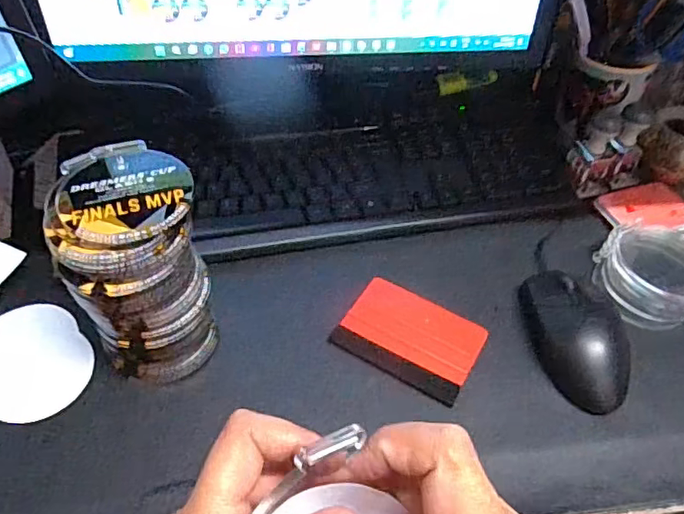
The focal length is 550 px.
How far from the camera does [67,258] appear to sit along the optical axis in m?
0.304

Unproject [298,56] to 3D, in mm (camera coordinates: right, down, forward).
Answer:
(-39, -178, 493)

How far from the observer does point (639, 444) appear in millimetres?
370

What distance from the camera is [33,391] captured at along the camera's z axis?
375 mm

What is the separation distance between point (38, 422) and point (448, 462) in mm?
305

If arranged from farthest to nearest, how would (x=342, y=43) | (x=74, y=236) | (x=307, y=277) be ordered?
1. (x=342, y=43)
2. (x=307, y=277)
3. (x=74, y=236)

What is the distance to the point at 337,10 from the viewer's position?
47.2cm

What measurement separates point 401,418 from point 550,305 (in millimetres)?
143

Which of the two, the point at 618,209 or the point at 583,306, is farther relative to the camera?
the point at 618,209

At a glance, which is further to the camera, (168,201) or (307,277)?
(307,277)

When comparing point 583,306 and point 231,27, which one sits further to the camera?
point 231,27

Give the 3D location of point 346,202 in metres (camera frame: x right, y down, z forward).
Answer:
(0.004, -0.047, 0.484)

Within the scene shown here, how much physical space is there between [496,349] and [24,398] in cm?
33.1

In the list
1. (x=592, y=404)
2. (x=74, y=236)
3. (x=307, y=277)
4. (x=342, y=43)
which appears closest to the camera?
(x=74, y=236)

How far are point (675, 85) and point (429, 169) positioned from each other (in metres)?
0.259

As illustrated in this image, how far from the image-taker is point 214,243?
444 mm

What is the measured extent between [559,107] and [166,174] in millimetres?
416

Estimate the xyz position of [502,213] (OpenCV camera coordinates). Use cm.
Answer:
(14.5, -3.9, 50.0)

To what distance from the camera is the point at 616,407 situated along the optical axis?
1.256ft

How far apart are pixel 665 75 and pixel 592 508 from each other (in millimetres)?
415

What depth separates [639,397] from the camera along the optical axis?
0.387m

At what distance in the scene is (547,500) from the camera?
342mm

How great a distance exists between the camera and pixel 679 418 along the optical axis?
0.383 meters
